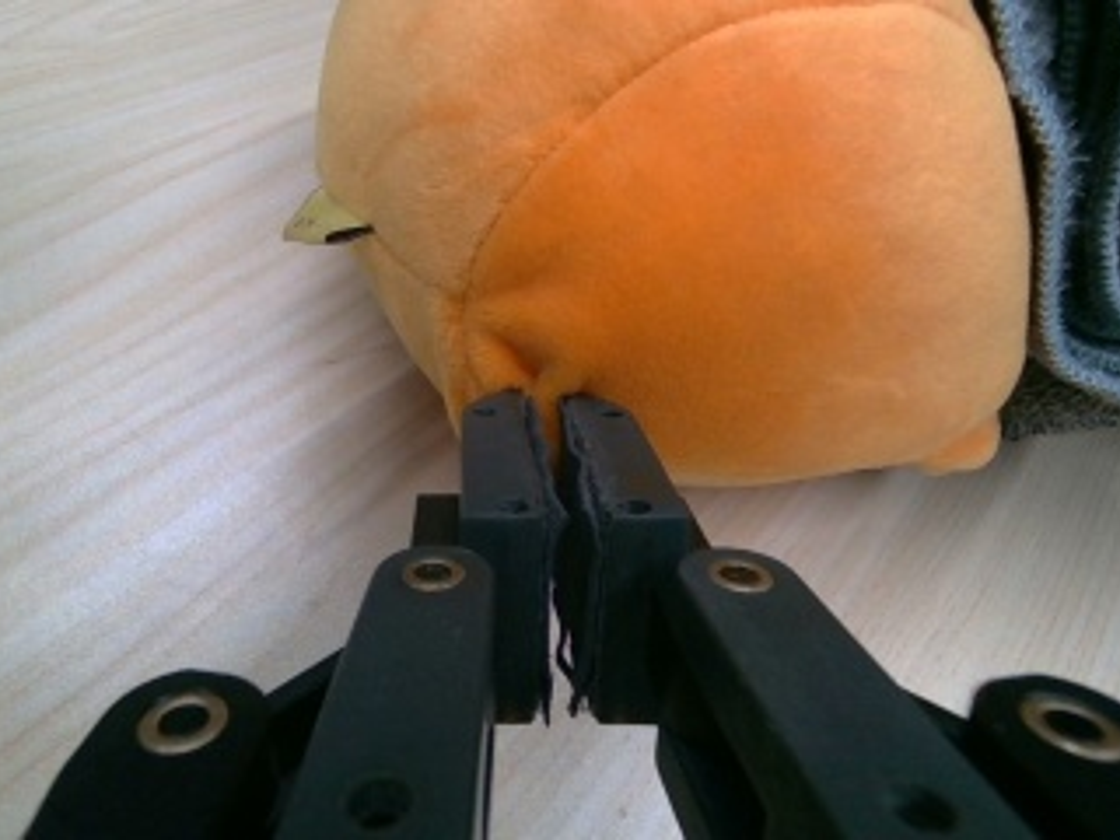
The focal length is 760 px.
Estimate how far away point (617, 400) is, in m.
0.103
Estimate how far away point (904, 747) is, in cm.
5.1
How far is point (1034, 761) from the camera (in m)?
0.053
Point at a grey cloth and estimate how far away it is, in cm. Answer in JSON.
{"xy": [1097, 57], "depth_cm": 12.2}
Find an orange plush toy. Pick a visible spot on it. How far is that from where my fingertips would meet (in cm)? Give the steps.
Where the fingertips would meet: at (544, 463), depth ≈ 11.2 cm
Orange plush toy: at (680, 194), depth ≈ 10.6 cm
Forward = object depth − fingertip depth = 10.6 − 11.2 = -0.6 cm
Right of the fingertips ≈ 1.8 cm
Down from the fingertips ≈ -3.8 cm
Distance = √(forward² + right² + down²) = √((-0.6)² + 1.8² + (-3.8)²) = 4.2 cm
